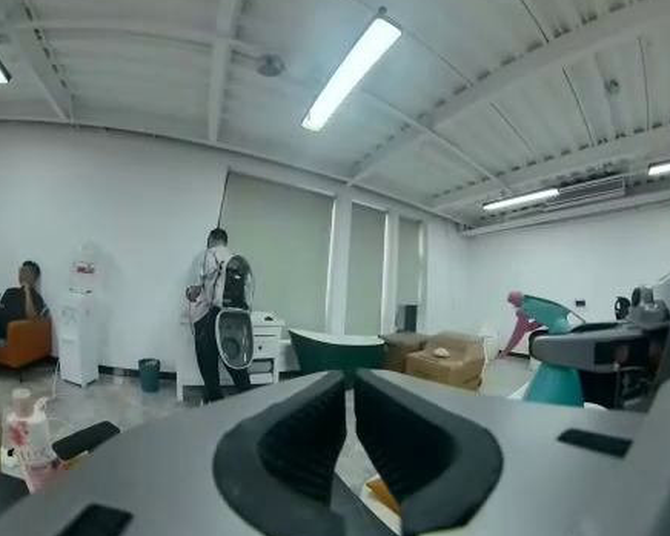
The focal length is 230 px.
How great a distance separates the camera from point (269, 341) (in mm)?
2205

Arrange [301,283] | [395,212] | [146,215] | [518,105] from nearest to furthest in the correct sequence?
[518,105] → [146,215] → [301,283] → [395,212]

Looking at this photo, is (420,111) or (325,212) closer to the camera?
(420,111)

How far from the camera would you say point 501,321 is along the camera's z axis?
12.508ft

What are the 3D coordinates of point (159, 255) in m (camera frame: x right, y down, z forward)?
(-1.904, -0.106, 2.177)

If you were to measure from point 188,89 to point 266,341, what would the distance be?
2567 millimetres

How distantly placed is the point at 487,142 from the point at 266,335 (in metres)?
3.143

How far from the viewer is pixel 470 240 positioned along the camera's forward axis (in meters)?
4.530

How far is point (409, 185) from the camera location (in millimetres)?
3384

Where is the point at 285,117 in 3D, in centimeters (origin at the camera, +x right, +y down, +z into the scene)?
(-53.3, -156.5, 211.1)

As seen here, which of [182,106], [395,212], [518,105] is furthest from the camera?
[395,212]

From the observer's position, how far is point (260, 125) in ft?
7.371

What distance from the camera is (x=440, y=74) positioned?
1379 mm

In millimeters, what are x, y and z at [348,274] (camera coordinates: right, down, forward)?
(186, 90, 3306)

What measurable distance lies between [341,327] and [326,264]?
895mm

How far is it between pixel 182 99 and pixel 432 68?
7.689 feet

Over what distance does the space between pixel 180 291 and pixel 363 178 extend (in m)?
2.735

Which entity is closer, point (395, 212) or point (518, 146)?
point (518, 146)

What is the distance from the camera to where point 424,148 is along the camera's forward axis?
7.891ft

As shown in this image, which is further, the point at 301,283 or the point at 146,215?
the point at 301,283

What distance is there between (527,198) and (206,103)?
4.004 meters

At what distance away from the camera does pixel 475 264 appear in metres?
4.401

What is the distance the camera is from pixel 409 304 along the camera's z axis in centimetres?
386.3
